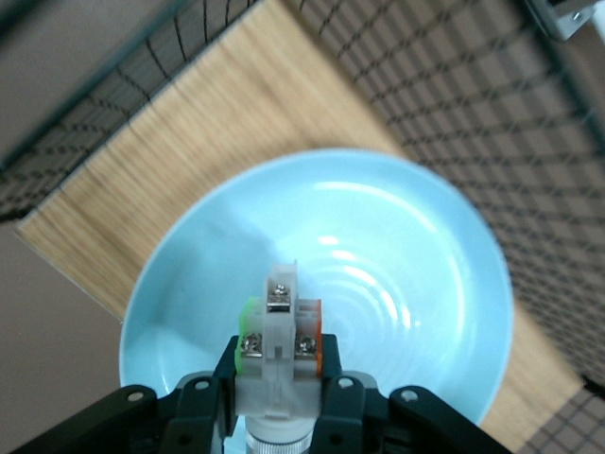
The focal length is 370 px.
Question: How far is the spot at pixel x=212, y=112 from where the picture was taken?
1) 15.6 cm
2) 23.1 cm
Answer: 1

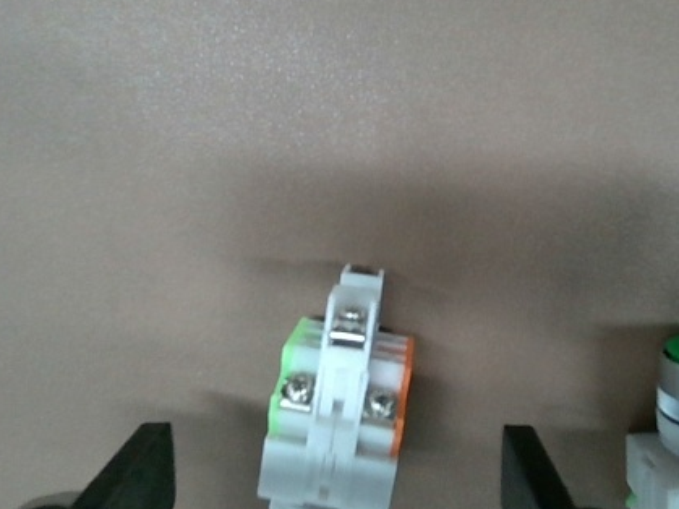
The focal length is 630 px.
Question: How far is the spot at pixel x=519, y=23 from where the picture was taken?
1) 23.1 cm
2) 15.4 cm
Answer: 2

